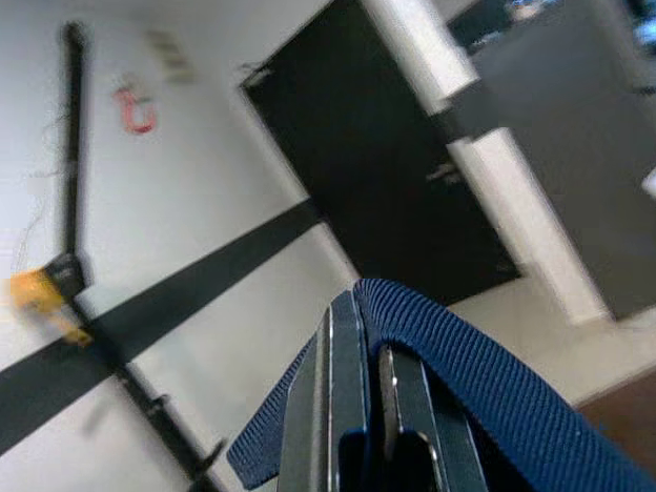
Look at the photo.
**Question:** Distance, the point at column 371, row 354 to the blue strap seen at column 488, row 391, in metres?
**Answer:** ~0.021 m

**Question:** Depth of the point at column 309, row 400 from the viewer, in metres?
**Answer:** ~0.071 m

**Question:** Give me the depth of the point at column 371, row 354. Use metres.
**Answer:** ~0.079 m

**Question:** What distance is the point at column 372, row 404 from the camera at, in metres?
**Answer:** ~0.070 m

**Question:** Using depth, how far is the point at column 262, row 449 from the point at column 253, row 456, in metres?
**Answer:** ~0.003 m

